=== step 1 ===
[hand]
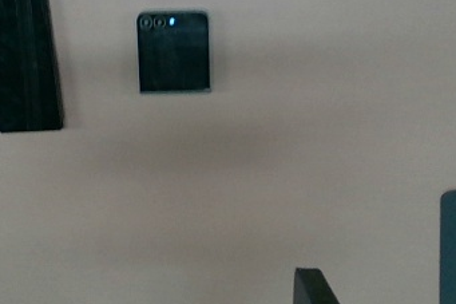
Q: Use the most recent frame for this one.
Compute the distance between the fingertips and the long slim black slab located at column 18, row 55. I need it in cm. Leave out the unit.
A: 39.9
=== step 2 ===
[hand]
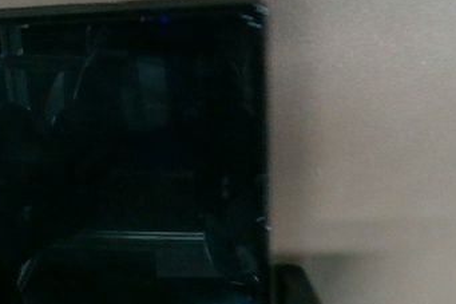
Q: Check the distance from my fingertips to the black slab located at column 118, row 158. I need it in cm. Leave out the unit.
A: 6.5
